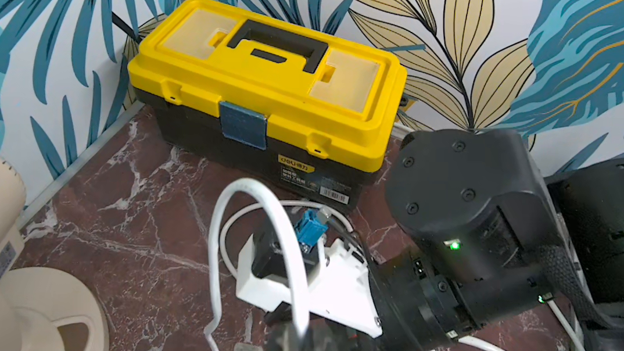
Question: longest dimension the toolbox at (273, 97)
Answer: 35.2 cm.

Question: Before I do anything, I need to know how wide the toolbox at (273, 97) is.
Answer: Best guess: 21.3 cm.

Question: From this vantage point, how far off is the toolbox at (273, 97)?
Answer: 46.8 cm.

